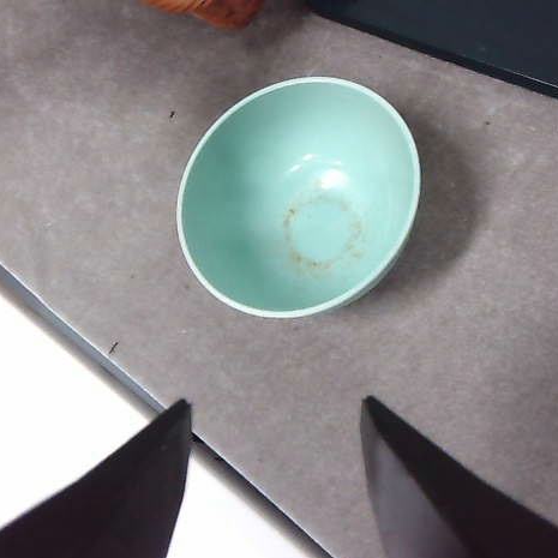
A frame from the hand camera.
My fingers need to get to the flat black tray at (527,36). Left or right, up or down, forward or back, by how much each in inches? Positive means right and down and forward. (5.2, -3.6, 8.2)
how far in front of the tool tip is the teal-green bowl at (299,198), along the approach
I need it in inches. 8.0
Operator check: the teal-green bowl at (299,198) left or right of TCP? right
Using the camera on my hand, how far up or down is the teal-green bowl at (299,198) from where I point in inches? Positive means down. -0.3
